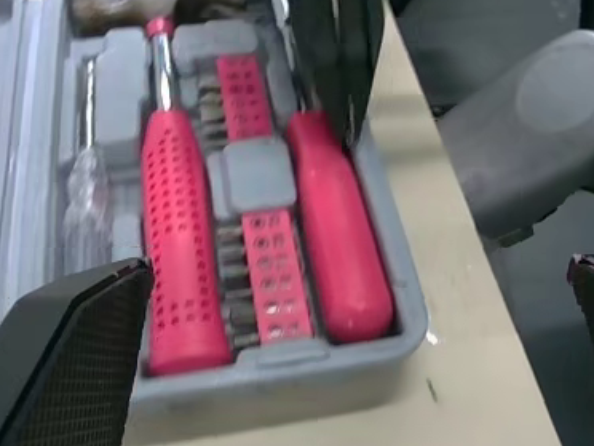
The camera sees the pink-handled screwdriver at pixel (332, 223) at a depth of 21 cm.
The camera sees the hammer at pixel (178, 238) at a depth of 21 cm.
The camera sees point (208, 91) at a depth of 25 cm.
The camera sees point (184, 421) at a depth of 19 cm.
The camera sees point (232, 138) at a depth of 23 cm.
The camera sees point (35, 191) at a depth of 21 cm.
